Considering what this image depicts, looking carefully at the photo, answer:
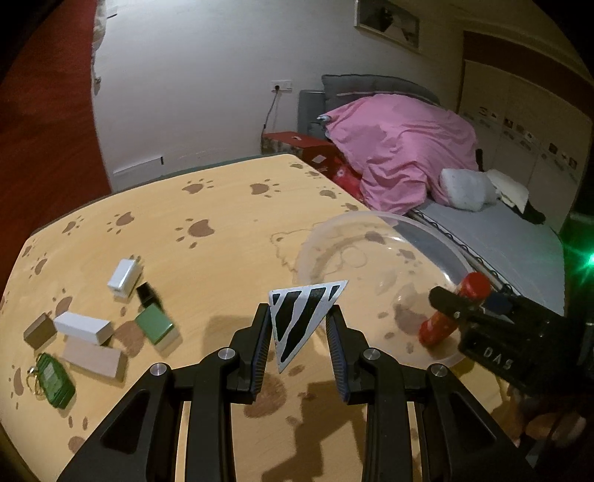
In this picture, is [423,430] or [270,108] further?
[270,108]

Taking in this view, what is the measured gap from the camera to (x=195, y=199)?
0.364 m

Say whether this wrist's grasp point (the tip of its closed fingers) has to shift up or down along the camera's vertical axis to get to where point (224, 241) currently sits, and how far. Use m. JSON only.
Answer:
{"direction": "up", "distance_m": 0.049}

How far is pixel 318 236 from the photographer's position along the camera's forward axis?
0.890 ft

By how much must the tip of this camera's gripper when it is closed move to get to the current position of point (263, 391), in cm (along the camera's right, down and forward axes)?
(-2.8, 8.0, 3.1)

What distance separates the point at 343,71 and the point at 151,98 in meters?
1.559

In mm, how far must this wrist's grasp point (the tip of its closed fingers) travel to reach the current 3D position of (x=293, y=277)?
127

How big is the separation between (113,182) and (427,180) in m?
2.022

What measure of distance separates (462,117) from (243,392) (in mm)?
4163

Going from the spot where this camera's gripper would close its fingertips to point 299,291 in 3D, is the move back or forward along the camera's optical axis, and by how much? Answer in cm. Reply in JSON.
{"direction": "back", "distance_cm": 1.9}

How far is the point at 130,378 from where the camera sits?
5.73 inches

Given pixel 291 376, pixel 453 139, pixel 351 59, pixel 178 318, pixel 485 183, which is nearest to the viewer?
pixel 291 376

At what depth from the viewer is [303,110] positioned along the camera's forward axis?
1.571 metres

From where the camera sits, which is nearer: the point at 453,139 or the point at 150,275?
the point at 150,275

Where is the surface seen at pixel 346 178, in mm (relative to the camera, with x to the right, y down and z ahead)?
(320, -480, 1423)

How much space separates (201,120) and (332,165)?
3.211 feet

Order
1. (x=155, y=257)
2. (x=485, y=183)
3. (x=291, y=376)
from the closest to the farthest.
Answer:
(x=291, y=376) → (x=155, y=257) → (x=485, y=183)

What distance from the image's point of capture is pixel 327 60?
138.9cm

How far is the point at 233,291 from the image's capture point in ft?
0.772

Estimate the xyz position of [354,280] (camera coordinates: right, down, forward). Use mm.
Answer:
(65, 33, 259)

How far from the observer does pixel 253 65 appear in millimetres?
1212

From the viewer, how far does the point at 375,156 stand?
3.741ft

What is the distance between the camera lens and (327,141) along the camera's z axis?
4.984ft

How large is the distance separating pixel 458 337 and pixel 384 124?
125.4 centimetres

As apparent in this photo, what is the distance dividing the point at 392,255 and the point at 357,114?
1.462 m

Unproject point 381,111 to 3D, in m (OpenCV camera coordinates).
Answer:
(0.554, -0.931, 1.234)

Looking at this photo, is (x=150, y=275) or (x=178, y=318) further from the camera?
(x=150, y=275)
